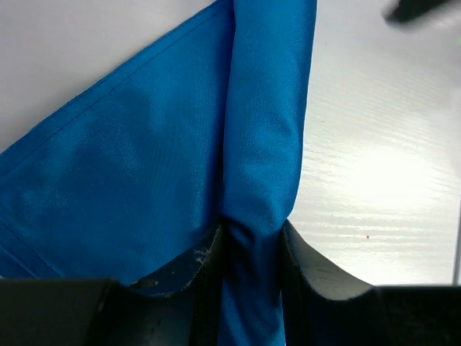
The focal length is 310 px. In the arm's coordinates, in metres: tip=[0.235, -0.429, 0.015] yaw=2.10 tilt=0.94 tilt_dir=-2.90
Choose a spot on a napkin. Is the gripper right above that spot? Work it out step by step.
Napkin: pixel (116, 179)
Spot straight below the gripper: (249, 226)
Error right in the picture ≈ -0.060 m
Error up in the picture ≈ 0.022 m
Picture right, in the arm's axes = (cos(yaw), sin(yaw)) = (cos(2.10), sin(2.10)) = (-0.505, 0.863)
Picture up, in the arm's axes = (-sin(yaw), cos(yaw)) = (-0.863, -0.505)
Move = error right × picture right + error up × picture up = -0.060 × (-0.505, 0.863) + 0.022 × (-0.863, -0.505) = (0.011, -0.063) m
Goal = tip + move = (0.235, -0.429) + (0.011, -0.063) = (0.246, -0.492) m
Length of the move = √(0.011² + (-0.063)²) = 0.064 m
Lined up (within 0.02 m)? 0.064 ≥ 0.02, so no
